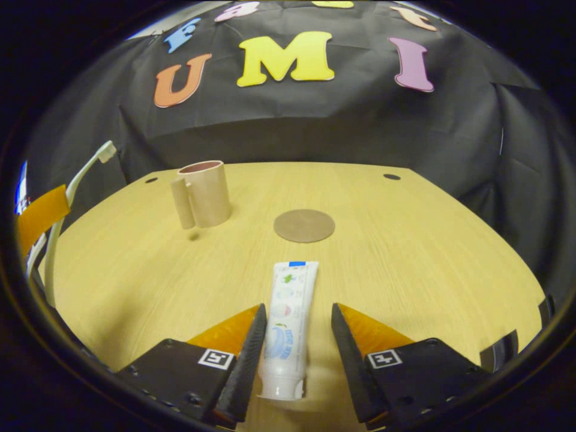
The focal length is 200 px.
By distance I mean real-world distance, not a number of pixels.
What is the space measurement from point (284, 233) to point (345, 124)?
519mm

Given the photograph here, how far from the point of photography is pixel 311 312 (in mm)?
155

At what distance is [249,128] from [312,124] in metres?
0.23

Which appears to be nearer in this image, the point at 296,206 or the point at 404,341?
the point at 404,341

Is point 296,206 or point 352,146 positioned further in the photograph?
point 352,146

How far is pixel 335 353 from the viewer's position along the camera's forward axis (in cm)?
11.3

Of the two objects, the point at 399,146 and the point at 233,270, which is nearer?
the point at 233,270

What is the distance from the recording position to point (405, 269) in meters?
0.19

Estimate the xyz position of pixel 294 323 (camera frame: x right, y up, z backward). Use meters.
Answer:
(0.004, -0.096, -0.130)

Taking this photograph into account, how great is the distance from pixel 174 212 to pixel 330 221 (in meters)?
0.31

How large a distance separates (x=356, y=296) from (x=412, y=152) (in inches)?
25.21

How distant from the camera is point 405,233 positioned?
257 millimetres

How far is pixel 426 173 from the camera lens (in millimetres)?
561

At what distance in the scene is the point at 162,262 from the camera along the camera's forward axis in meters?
0.22

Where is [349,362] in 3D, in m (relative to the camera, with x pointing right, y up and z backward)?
(0.032, -0.093, -0.073)

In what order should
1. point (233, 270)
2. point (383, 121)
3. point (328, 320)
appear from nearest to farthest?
point (328, 320) → point (233, 270) → point (383, 121)

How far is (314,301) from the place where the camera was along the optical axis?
167 millimetres

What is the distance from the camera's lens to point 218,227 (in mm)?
298

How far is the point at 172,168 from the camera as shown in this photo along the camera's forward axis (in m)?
0.79

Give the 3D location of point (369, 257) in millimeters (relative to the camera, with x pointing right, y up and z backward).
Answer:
(100, -58, -216)

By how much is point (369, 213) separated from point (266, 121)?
529 mm

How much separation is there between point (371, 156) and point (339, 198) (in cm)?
36.2

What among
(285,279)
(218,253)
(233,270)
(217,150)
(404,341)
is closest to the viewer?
(404,341)
